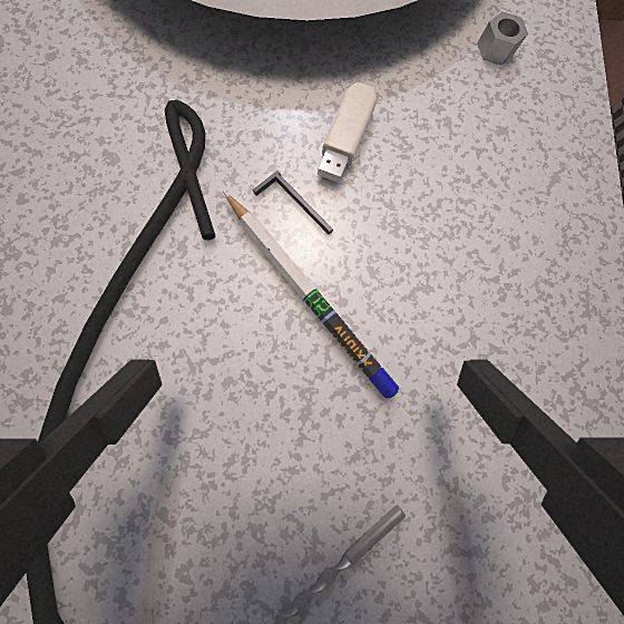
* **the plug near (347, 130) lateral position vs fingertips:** 1.8 cm to the right.
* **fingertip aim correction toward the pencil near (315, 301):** 0.3 cm to the right, 1.2 cm up.
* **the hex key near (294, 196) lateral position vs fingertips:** 0.7 cm to the left.
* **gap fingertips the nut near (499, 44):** 20.2 cm.
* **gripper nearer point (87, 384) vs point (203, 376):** Point (203, 376).
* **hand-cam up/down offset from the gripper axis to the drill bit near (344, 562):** 7.6 cm down.
